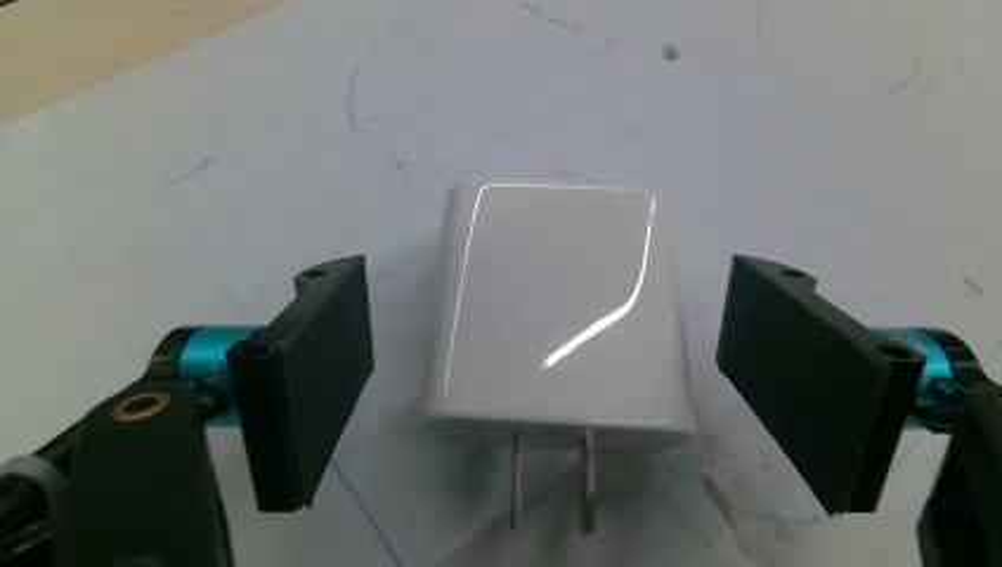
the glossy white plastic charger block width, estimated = 4.3 cm.
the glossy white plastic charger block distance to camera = 8.7 cm.
